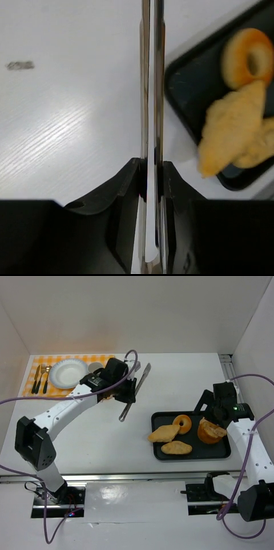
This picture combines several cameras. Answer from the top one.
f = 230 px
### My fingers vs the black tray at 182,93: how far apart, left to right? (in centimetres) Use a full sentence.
I need to move sideways to line up with the black tray at 182,93, and the move is 3.9 cm to the right.

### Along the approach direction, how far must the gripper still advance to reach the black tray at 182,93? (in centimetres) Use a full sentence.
In the pointing direction, the distance still to close between the jaws and the black tray at 182,93 is 19.1 cm.

